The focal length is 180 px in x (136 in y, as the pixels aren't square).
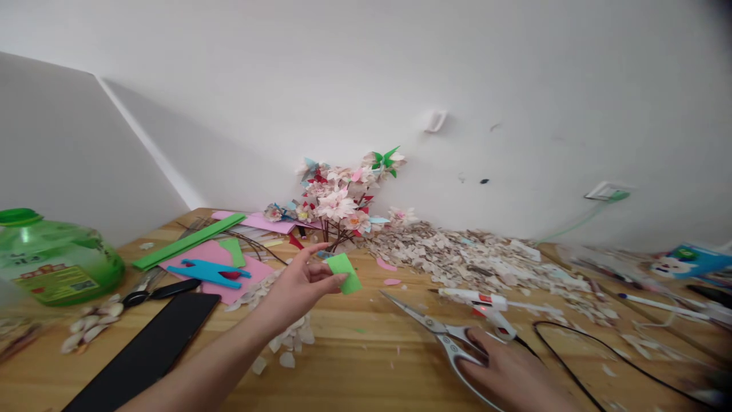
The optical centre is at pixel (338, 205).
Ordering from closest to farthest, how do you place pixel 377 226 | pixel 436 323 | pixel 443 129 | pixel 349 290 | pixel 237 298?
1. pixel 349 290
2. pixel 436 323
3. pixel 237 298
4. pixel 377 226
5. pixel 443 129

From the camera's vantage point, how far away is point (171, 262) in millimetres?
378

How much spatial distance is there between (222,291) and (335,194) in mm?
324

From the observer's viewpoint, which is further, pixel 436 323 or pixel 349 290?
pixel 436 323

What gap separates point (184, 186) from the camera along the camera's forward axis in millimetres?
560

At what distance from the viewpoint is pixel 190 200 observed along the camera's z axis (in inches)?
22.78

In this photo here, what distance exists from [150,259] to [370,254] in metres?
0.495

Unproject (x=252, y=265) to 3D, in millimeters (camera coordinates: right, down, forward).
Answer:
(-190, 174, 399)

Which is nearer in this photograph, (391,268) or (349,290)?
(349,290)

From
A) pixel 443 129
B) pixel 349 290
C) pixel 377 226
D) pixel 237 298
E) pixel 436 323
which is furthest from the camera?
pixel 443 129

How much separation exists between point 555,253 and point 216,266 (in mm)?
1036

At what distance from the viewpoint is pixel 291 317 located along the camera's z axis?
0.572 ft

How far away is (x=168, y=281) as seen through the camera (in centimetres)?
34.4

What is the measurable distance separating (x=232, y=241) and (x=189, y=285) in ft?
0.460

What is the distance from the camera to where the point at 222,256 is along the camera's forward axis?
40.5 centimetres

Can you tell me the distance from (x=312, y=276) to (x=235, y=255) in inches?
10.40

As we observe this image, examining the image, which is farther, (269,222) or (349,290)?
(269,222)

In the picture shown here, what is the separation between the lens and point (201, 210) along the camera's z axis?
22.98 inches

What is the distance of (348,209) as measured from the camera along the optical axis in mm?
379

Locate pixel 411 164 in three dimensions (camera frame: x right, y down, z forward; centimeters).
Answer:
(20.5, -15.4, 51.5)

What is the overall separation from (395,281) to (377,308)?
0.091 metres

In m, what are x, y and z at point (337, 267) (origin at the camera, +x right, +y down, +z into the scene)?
(-0.002, 0.109, 0.241)

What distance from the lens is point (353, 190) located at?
47.1 centimetres
